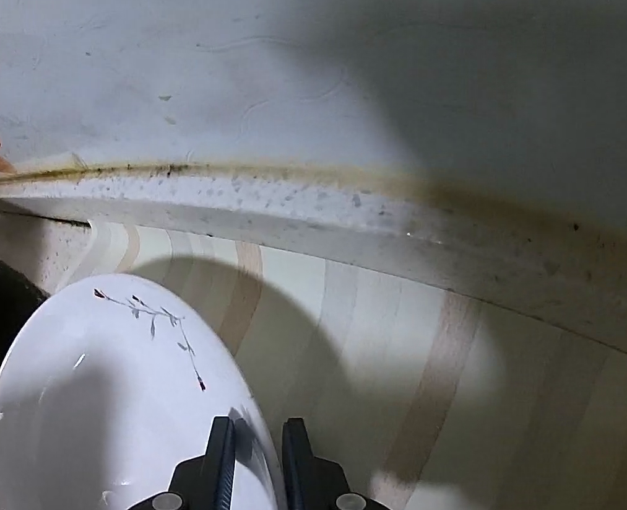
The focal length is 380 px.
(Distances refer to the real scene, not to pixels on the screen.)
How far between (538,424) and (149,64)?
0.455 feet

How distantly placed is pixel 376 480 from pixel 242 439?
4.3 cm

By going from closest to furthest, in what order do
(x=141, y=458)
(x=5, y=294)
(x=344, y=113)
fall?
1. (x=344, y=113)
2. (x=141, y=458)
3. (x=5, y=294)

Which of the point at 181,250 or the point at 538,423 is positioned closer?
the point at 538,423

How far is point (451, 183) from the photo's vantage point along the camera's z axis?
0.086 m

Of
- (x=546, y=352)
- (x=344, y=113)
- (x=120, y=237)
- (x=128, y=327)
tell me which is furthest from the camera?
(x=120, y=237)

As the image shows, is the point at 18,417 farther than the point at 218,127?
Yes

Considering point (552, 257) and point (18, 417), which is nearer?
point (552, 257)

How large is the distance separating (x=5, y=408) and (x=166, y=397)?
0.347ft

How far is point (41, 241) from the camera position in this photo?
225mm

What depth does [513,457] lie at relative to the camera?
8.8 centimetres

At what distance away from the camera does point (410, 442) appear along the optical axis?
10.1 cm

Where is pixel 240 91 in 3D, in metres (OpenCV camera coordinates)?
(-0.015, -0.037, 0.079)

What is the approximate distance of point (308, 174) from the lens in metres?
0.104

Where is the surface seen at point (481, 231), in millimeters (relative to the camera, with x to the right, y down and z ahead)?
(40, -7, 85)

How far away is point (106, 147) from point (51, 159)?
0.054 meters

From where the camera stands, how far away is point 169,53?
7.1cm

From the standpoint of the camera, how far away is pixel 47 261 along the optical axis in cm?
21.2

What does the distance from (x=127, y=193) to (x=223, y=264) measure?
4.9 cm

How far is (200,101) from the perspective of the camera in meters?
0.086

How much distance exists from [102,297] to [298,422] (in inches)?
4.06

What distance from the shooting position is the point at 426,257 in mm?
102

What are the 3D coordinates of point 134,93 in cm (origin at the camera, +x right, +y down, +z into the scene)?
(-4.5, -4.5, 8.7)
